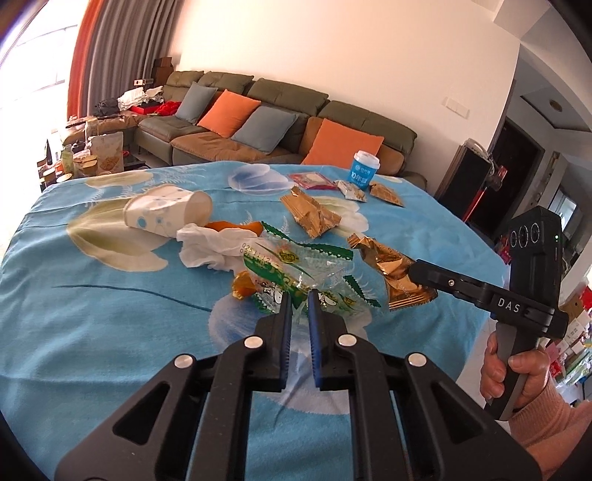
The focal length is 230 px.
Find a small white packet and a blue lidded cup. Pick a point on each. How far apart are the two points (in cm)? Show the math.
Small white packet: at (351, 191), depth ≈ 41.9 cm
Blue lidded cup: at (364, 174), depth ≈ 45.2 cm
Offset across the image ≈ 5.8 cm
Depth offset = 45.2 − 41.9 = 3.3 cm
Straight-line distance = √(offset across the image² + depth offset²) = √(5.8² + 3.3²) = 6.7 cm
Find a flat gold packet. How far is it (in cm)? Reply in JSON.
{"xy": [386, 194], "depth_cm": 47.1}
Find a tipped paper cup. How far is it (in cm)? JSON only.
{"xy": [166, 213], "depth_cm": 18.4}
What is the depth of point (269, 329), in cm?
8.6
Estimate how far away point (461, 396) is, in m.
0.040
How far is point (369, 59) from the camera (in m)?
1.296
